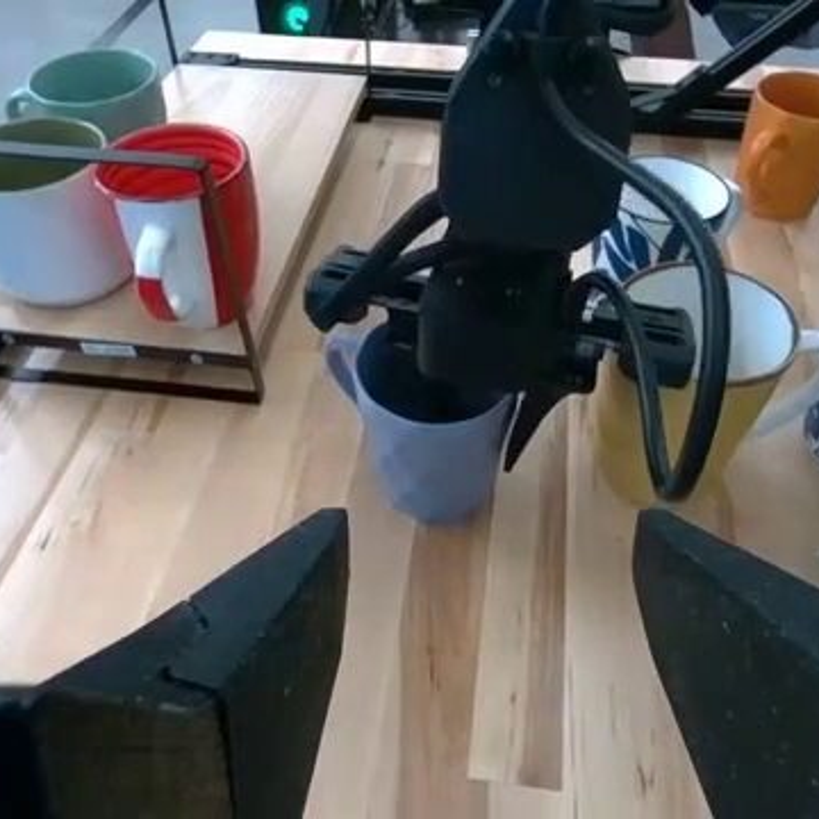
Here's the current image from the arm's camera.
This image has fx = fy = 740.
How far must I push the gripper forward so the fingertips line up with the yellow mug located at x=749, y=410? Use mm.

254 millimeters

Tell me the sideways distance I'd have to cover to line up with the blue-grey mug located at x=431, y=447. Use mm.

left by 13 millimeters

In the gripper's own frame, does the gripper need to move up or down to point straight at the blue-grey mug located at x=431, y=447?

down

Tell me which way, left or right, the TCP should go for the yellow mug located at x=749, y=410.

right

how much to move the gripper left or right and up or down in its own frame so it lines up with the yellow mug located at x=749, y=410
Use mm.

right by 148 millimeters; down by 69 millimeters

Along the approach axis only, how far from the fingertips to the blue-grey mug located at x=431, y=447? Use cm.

24.9 centimeters

